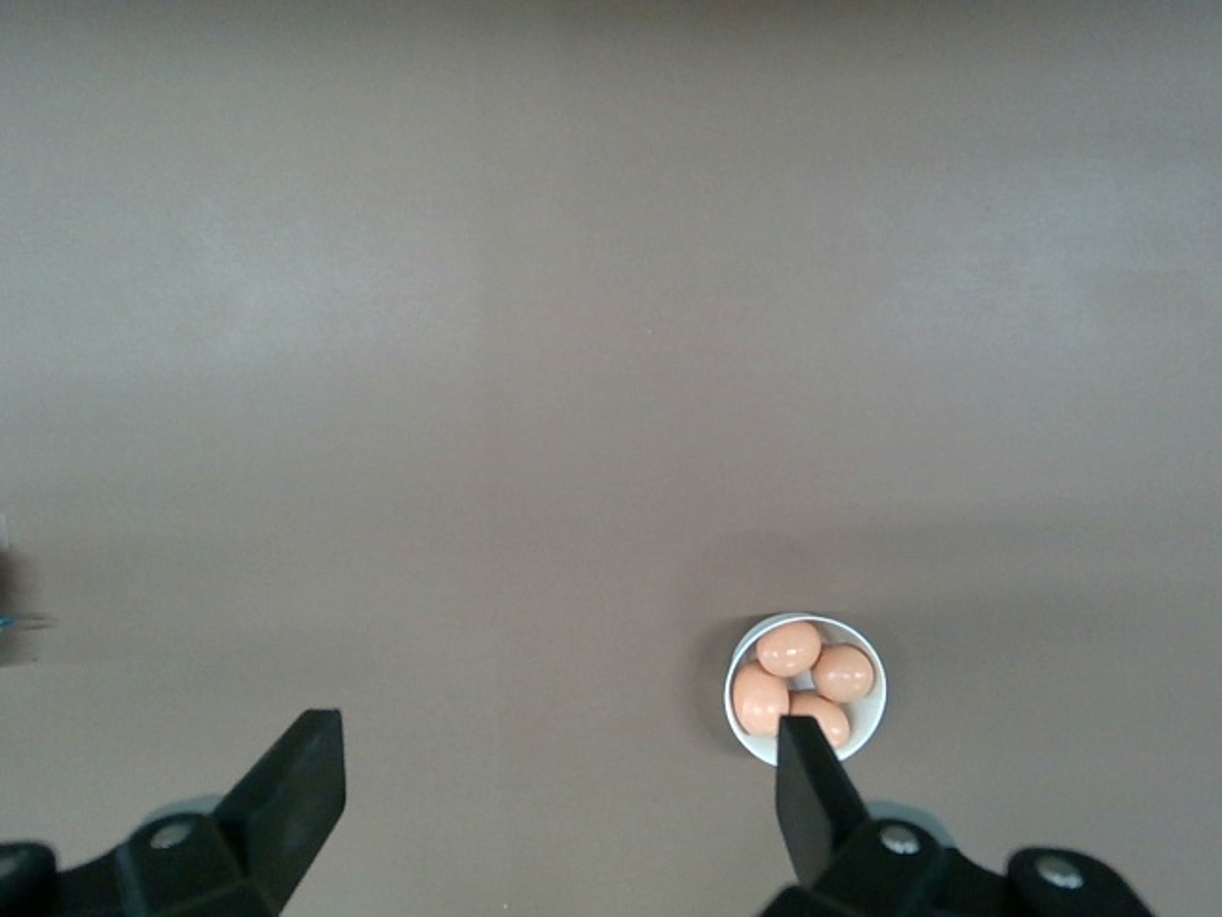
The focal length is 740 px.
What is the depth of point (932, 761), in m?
0.586
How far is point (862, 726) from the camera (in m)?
0.540
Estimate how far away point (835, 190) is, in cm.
53.6
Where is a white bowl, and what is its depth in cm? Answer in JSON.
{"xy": [863, 711], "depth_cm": 54.1}
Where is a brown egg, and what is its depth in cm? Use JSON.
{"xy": [842, 673], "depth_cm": 53.2}
